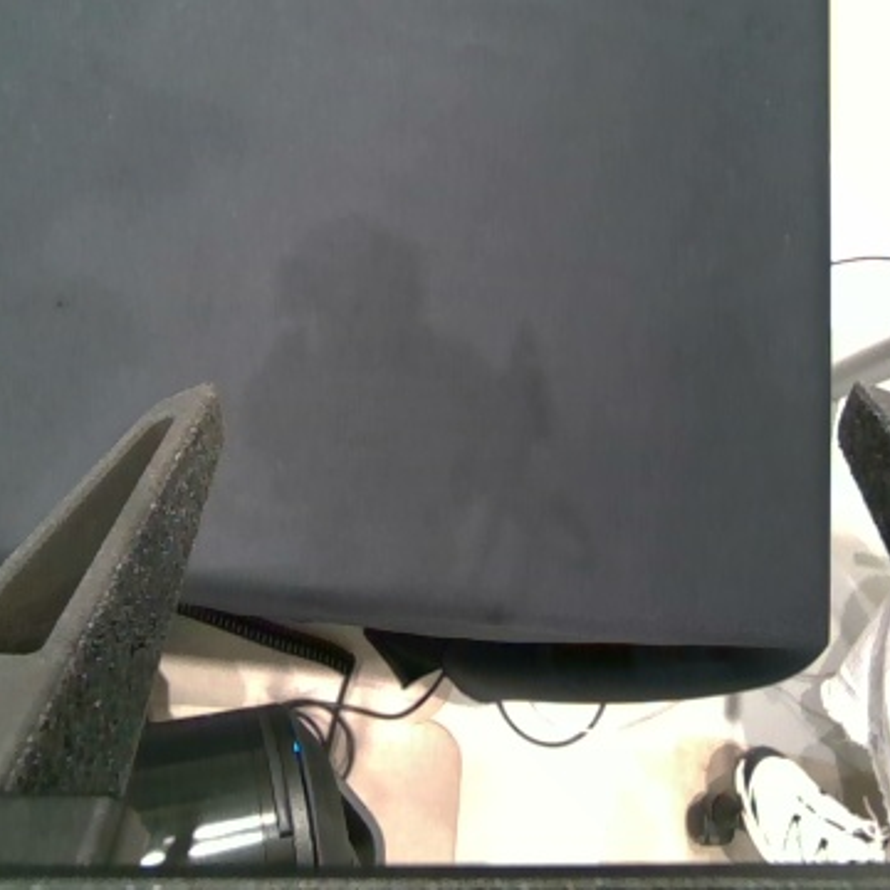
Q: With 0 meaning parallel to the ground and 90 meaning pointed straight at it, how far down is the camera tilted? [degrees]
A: 74
